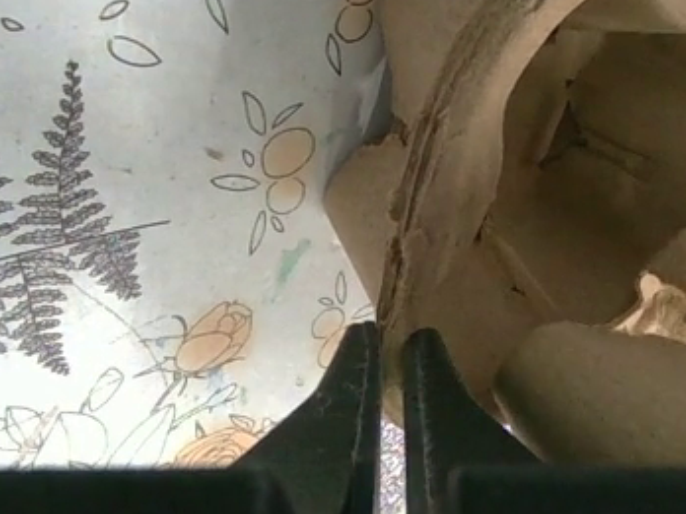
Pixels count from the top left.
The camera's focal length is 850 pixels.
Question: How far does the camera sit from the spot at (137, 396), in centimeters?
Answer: It's roughly 18.1 cm from the lens.

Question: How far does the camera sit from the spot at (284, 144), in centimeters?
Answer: It's roughly 17.2 cm from the lens.

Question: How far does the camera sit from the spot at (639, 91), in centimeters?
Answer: It's roughly 18.6 cm from the lens.

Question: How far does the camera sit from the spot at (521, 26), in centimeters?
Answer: It's roughly 12.1 cm from the lens.

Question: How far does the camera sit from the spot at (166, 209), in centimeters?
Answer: It's roughly 16.2 cm from the lens.

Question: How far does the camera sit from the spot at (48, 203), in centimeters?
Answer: It's roughly 14.7 cm from the lens.

